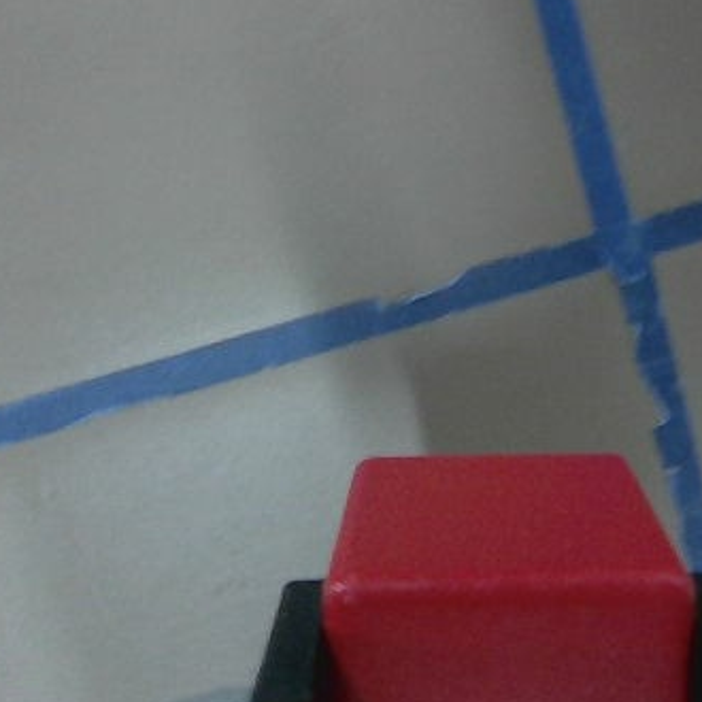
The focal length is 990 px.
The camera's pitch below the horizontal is 82°.
